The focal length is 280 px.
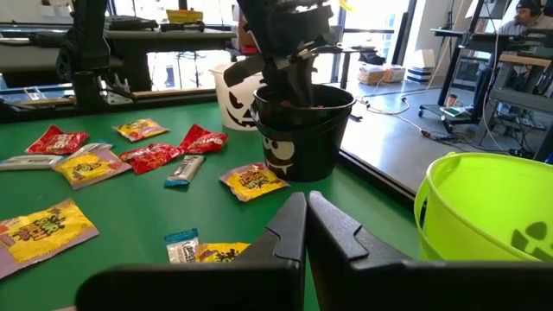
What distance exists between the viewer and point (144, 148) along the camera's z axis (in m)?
0.471

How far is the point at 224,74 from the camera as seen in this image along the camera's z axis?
0.359m

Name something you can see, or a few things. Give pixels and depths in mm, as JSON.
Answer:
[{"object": "black bucket", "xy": [304, 130], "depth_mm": 357}]

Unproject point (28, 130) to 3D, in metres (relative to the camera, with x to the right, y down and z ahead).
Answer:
(-0.484, -0.050, 0.531)

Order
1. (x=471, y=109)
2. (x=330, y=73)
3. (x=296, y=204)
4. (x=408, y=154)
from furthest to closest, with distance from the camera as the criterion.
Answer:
(x=330, y=73), (x=471, y=109), (x=408, y=154), (x=296, y=204)

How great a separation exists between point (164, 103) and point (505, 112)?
3.442 metres

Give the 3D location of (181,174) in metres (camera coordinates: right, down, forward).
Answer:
(-0.145, 0.026, 0.403)

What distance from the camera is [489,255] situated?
15.5 centimetres

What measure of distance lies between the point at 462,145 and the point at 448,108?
70.9 cm

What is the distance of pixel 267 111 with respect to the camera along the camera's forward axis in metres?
0.370

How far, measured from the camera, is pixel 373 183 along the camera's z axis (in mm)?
410

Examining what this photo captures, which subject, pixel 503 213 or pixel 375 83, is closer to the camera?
pixel 503 213

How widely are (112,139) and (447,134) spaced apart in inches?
128.58

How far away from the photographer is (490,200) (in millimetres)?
258

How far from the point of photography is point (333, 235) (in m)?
0.071

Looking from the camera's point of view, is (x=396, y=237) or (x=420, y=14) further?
(x=420, y=14)

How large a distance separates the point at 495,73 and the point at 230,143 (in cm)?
333.8

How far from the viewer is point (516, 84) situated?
2659 mm
